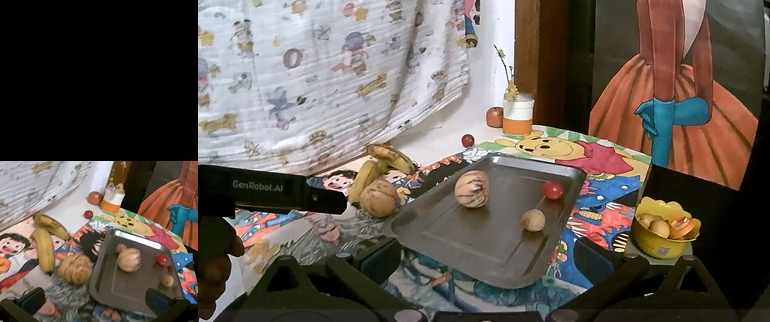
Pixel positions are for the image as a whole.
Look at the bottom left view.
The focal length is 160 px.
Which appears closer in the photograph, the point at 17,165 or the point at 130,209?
the point at 17,165

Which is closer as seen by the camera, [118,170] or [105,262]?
[105,262]

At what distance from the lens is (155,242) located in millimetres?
499

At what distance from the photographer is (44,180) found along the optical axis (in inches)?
14.18

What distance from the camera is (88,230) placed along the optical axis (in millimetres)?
467

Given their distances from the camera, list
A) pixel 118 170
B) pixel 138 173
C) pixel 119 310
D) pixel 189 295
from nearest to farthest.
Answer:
pixel 119 310, pixel 189 295, pixel 118 170, pixel 138 173

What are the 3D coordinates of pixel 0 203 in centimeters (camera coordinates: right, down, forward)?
(-19.0, -7.6, 25.8)

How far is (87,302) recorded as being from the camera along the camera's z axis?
0.24m

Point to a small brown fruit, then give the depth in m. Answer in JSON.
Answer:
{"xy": [167, 280], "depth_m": 0.324}

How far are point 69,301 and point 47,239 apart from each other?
0.13 m

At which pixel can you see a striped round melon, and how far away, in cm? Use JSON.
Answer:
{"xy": [129, 260], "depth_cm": 32.7}

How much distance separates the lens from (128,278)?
0.33 meters

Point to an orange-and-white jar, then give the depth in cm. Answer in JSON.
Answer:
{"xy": [113, 200], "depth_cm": 63.8}

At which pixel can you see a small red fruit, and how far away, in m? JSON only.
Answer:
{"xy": [88, 214], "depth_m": 0.540}

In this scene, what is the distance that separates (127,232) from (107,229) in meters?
0.07

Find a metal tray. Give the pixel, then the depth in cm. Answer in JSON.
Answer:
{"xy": [114, 290], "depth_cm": 28.6}

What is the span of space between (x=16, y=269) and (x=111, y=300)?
0.18m

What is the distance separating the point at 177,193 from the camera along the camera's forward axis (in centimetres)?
82.0

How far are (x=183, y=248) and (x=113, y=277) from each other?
0.41 meters

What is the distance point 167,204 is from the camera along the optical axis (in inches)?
34.20

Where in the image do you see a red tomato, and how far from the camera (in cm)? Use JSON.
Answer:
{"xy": [161, 260], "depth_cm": 40.1}

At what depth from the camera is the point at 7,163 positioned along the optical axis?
0.23 metres

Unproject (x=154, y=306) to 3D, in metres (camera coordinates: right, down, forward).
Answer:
(0.045, 0.052, 0.115)
